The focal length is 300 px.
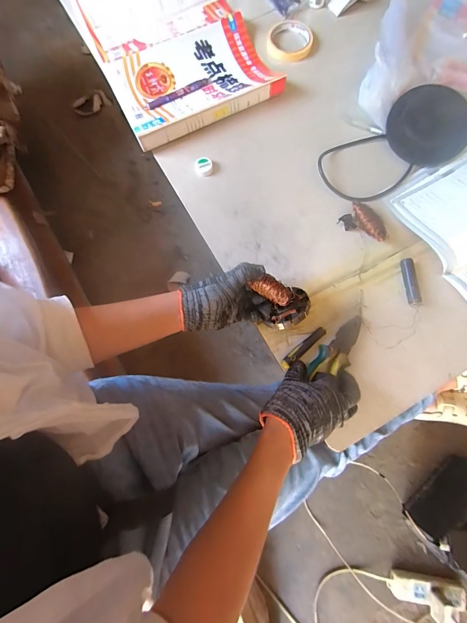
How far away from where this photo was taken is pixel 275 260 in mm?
517

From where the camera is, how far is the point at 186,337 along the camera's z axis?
89.5 centimetres

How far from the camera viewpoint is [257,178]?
55.5 centimetres

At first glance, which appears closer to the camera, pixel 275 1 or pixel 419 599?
pixel 275 1

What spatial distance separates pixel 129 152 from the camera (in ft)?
3.45

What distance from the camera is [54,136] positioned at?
43.26 inches

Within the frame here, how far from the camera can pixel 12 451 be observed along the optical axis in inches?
15.07

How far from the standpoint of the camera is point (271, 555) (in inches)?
30.32

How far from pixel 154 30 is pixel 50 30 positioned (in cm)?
96.2

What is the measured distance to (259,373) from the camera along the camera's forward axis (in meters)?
0.92

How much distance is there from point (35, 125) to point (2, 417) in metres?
1.33

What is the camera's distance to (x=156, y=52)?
0.60 meters

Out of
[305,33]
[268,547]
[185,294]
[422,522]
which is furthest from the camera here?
[268,547]

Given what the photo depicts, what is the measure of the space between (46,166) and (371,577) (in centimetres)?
157.1

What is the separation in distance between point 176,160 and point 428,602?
1139mm

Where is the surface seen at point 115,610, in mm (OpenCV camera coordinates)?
(-91, 231, 234)

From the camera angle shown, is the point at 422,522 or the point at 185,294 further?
the point at 422,522

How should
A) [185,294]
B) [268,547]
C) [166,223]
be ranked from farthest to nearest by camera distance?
[166,223], [268,547], [185,294]

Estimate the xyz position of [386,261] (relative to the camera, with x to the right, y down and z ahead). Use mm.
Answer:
(257, -84, 511)

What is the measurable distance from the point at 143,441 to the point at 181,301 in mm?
212

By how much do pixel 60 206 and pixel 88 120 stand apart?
0.34m

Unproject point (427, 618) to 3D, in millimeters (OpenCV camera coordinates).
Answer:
(472, 744, 737)
